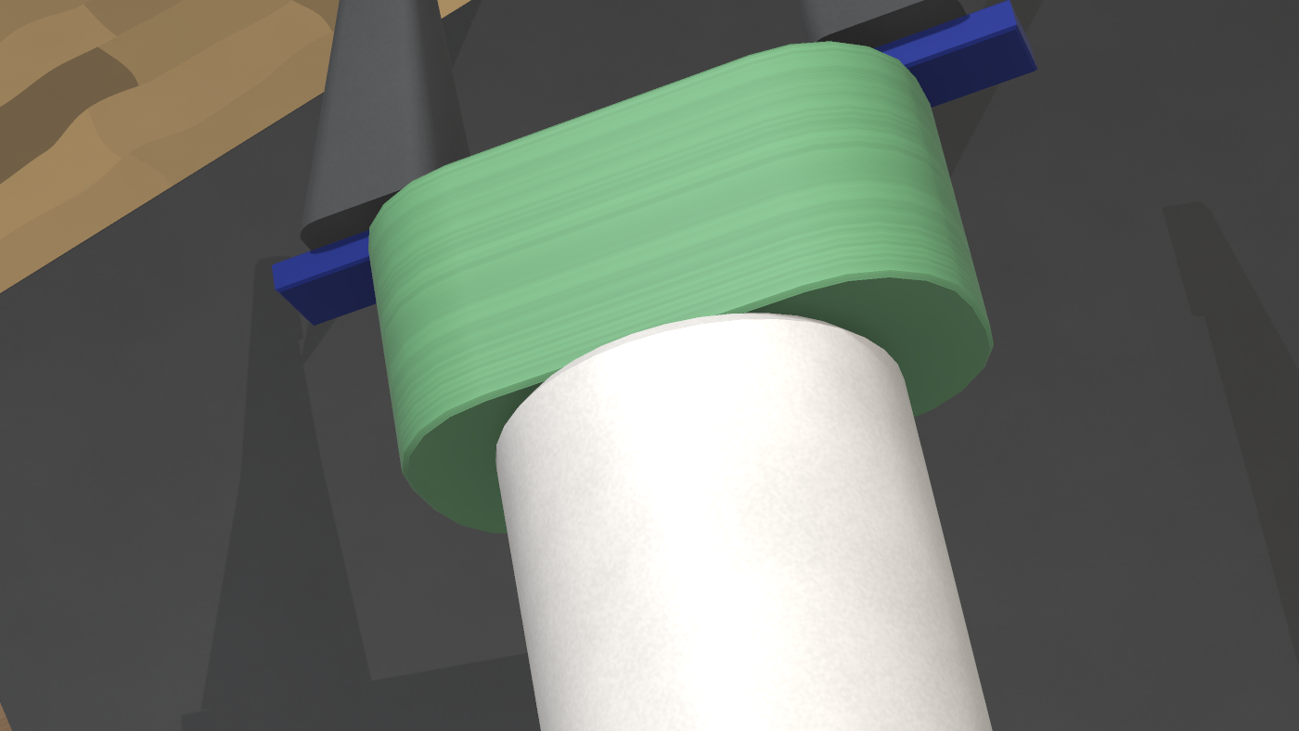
1. Between the spot at (287, 473) and the spot at (893, 245), which is further from where the shot was taken?
The spot at (287, 473)
2. Estimate how far from the lens the spot at (1296, 296) is. Give it in millimetres.
749 millimeters
3. Length of the straight line joining the spot at (559, 301) and the spot at (287, 473), in millimetres?
275 millimeters
4. Compared with the spot at (327, 111), is the spot at (17, 694) farther from the camera? (yes/no)
Yes
5. How far away from the viewer does the spot at (559, 301) sit, in millimetres?
463 millimeters
6. The spot at (3, 724) is how far from the camera, in millimetres?
590 millimeters
7. Please determine how far apart the spot at (17, 694) and the spot at (3, 724) are. Give it in millimetres.
103 millimeters
8. What is the direct line distance between the spot at (893, 245) and the spot at (1296, 296), in millimetres?
322 millimeters
